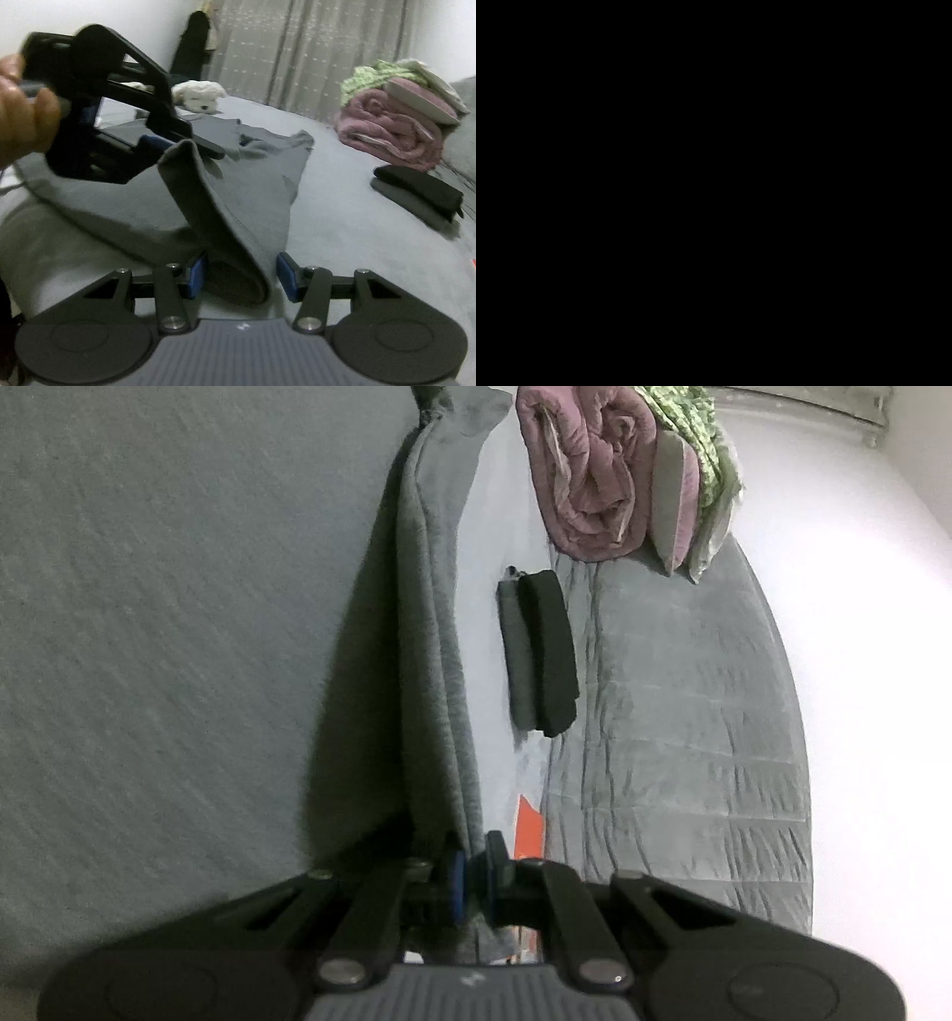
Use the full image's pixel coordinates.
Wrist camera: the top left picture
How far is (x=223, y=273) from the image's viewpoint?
0.129 meters

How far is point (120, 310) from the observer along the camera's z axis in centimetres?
5.8

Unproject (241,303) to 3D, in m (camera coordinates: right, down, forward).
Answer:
(0.002, 0.066, 0.126)

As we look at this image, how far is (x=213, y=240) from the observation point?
0.373ft

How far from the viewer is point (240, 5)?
6.542 feet

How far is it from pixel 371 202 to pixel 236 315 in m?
0.340

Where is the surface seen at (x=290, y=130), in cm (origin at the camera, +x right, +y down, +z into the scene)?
(18.6, -22.4, 79.1)

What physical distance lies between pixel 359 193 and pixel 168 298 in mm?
399

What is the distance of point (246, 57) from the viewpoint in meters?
2.228

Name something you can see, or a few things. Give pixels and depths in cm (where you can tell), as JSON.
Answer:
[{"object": "white plush toy", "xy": [200, 94], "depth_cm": 69.2}, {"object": "garment", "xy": [240, 196]}, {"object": "curtain", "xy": [302, 50], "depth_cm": 201.3}, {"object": "rolled pink blanket", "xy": [393, 130], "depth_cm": 79.7}]

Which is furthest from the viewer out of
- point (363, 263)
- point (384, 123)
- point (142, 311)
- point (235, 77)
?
point (235, 77)

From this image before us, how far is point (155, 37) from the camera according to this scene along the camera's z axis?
1821mm

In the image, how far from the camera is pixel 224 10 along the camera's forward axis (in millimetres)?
2069

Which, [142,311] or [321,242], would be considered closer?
[142,311]

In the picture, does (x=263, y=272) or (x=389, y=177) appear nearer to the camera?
(x=263, y=272)

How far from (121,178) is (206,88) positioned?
64.1 centimetres

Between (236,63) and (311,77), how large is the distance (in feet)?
2.721

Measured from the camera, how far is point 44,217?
152 millimetres
